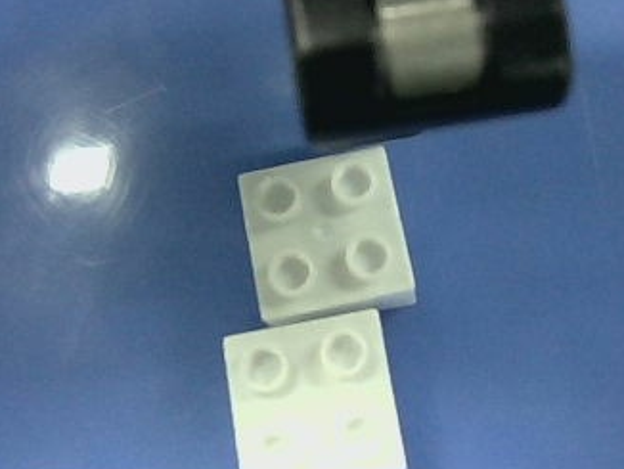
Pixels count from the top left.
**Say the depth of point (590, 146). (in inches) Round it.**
roughly 8 inches

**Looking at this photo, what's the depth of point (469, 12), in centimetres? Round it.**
roughly 8 centimetres

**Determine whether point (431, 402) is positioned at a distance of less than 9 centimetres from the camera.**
no

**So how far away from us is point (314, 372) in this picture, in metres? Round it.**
roughly 0.18 metres

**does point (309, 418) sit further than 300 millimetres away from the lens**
no

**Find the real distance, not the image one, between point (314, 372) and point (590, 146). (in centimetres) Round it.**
roughly 8 centimetres

